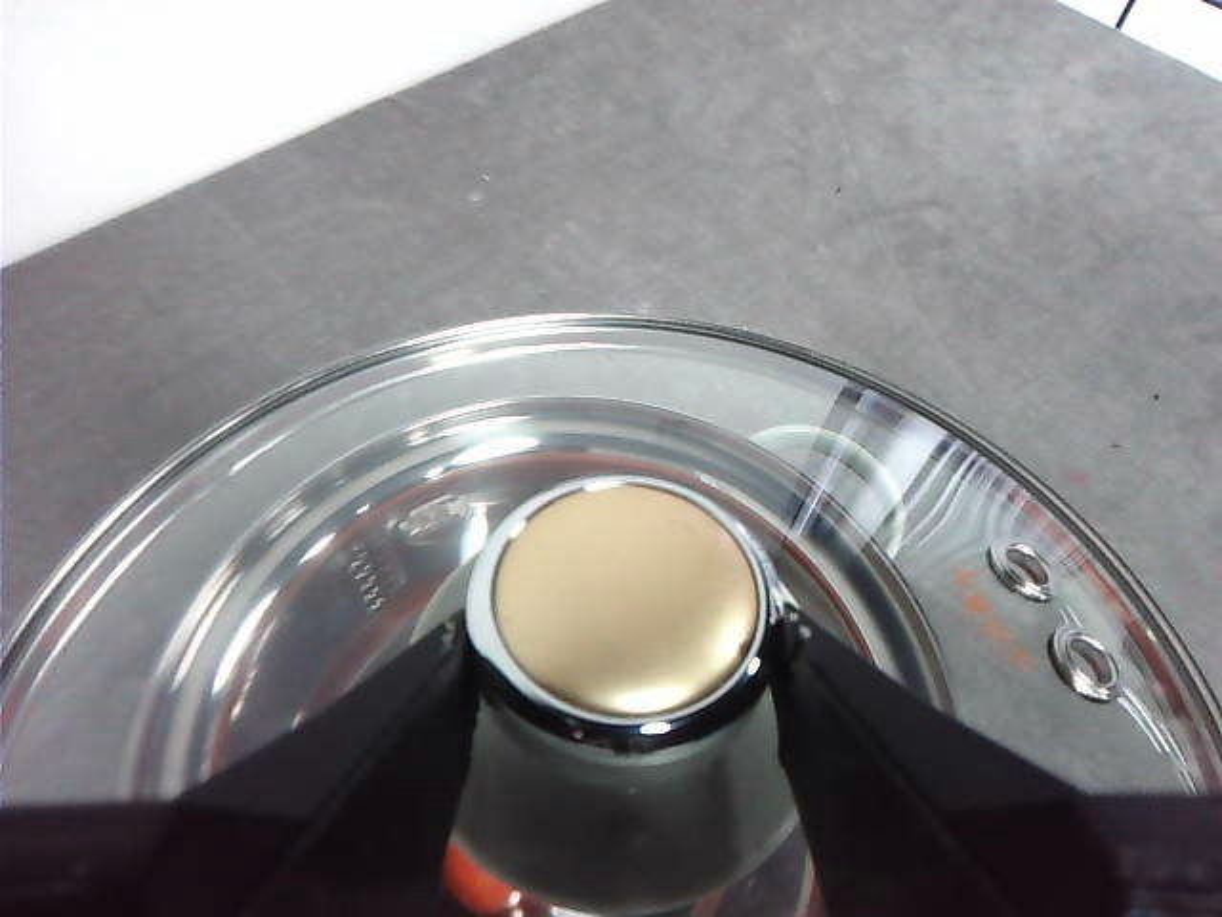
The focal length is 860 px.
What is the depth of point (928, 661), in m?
0.195
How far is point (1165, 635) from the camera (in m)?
0.179
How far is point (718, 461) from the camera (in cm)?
21.7
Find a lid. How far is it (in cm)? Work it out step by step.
Pixel: (329, 524)
Opposite edges: (68, 559), (1110, 552)
Span in the image = sqrt((1110 - 68)^2 + (559 - 552)^2) = 1042 px
Physical span ≈ 22.2 cm
Distance = focal length * physical span / span in the image = 860 * 22.2 / 1042 = 18.3 cm
